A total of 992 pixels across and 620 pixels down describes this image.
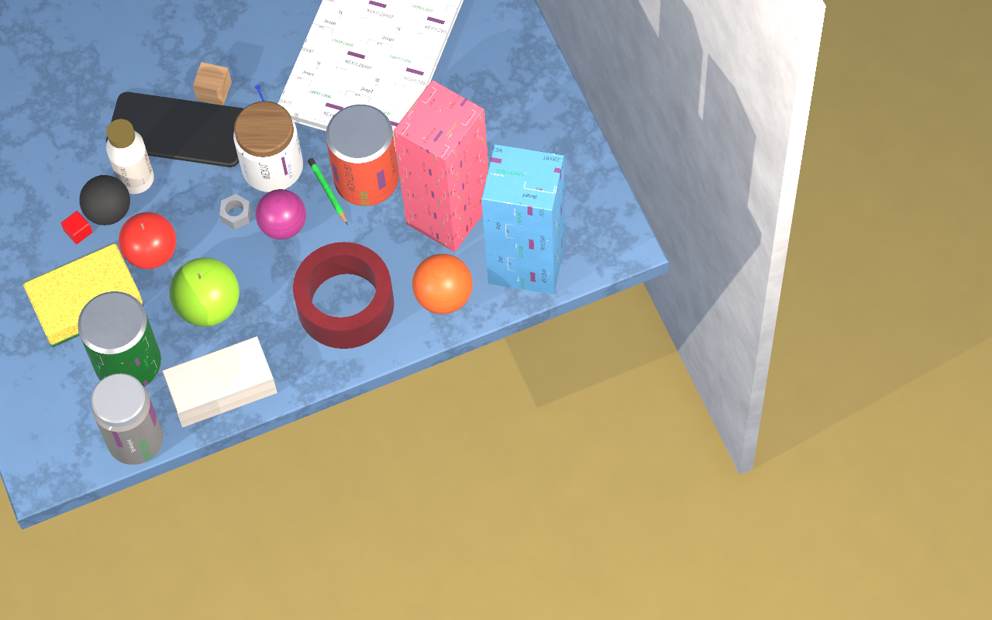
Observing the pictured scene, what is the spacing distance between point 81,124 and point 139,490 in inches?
30.42

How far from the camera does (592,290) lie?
9.384ft

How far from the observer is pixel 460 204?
281.3cm

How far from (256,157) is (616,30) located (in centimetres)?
61.3

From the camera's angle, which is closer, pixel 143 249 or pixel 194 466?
pixel 143 249

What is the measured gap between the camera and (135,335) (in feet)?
8.965

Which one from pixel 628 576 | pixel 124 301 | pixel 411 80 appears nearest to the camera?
pixel 124 301

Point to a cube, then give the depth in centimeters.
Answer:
(211, 84), 295.1 centimeters

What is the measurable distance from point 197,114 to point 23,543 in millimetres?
867

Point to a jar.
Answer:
(267, 146)

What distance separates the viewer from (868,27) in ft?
12.693

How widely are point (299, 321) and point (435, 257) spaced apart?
171mm

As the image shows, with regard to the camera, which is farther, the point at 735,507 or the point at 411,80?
the point at 735,507

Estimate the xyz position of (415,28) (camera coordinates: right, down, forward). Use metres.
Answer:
(-0.094, -0.328, 2.996)

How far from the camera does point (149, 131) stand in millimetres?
2955

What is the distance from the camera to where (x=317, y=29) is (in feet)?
9.841

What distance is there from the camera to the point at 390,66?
2.975 m

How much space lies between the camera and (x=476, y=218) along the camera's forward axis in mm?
2890

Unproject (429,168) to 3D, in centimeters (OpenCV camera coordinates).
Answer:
(-7.0, -15.0, 273.2)
